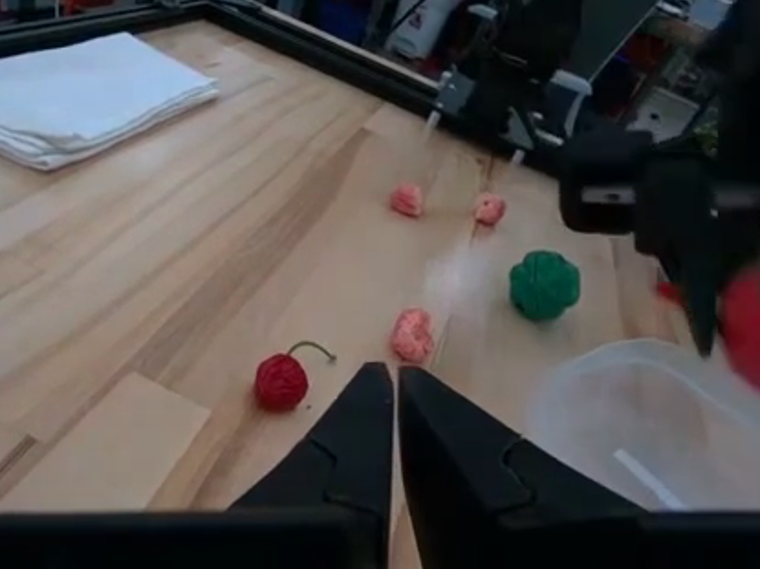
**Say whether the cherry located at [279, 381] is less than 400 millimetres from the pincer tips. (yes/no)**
Yes.

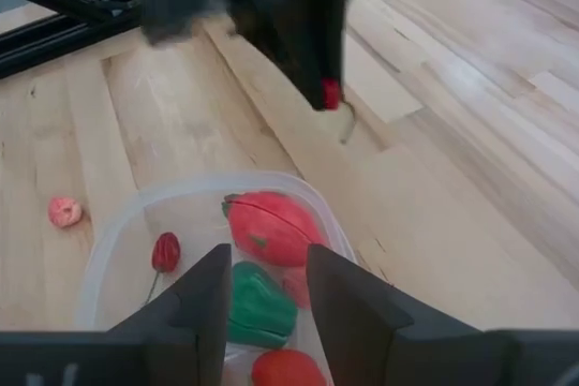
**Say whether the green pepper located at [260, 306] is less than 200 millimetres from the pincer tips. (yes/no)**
Yes.

